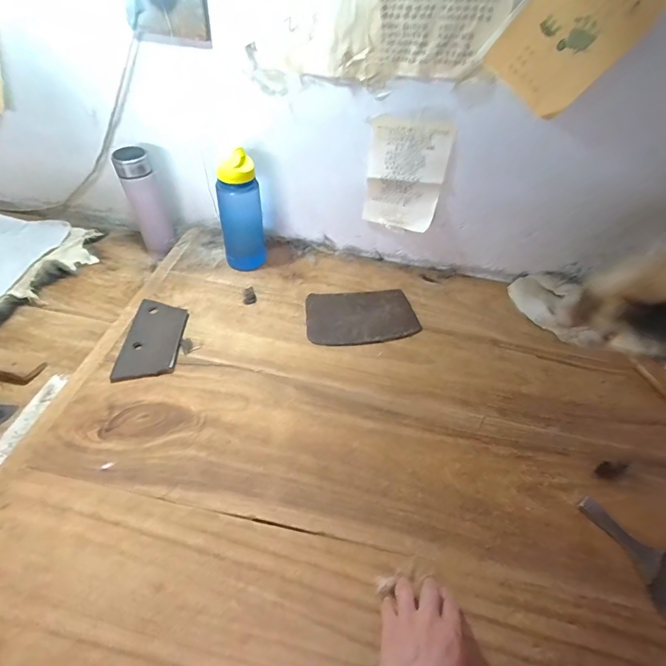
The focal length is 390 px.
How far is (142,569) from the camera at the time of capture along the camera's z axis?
45.7 cm

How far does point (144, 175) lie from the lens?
0.740 meters

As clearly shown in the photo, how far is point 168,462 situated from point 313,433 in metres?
0.207

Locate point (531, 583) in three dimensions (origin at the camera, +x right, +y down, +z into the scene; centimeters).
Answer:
(24.2, 30.5, 47.1)

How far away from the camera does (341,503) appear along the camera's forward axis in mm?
517

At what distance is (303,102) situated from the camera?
641 millimetres

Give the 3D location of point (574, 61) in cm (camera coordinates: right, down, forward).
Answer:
(29.5, -33.0, 47.2)

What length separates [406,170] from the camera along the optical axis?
0.686 m

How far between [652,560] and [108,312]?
0.960 m

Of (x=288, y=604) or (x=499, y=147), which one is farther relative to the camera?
(x=499, y=147)

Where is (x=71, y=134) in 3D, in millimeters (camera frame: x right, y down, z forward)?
(-525, -398, 778)

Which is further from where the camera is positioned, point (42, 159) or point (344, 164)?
point (42, 159)

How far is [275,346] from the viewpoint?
0.673 m

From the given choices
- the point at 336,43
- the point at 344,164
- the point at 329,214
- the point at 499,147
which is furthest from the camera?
the point at 329,214

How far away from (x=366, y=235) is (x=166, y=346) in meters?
0.446

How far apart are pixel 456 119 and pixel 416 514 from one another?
61.1 centimetres

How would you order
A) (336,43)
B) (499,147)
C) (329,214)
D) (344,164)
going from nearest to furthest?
(336,43)
(499,147)
(344,164)
(329,214)

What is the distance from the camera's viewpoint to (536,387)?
661 millimetres

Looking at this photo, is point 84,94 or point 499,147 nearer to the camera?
point 499,147

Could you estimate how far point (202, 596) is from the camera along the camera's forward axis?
443 mm

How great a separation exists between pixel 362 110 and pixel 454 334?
42.0cm

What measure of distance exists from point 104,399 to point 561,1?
789 mm

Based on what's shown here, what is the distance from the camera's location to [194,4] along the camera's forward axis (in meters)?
0.557
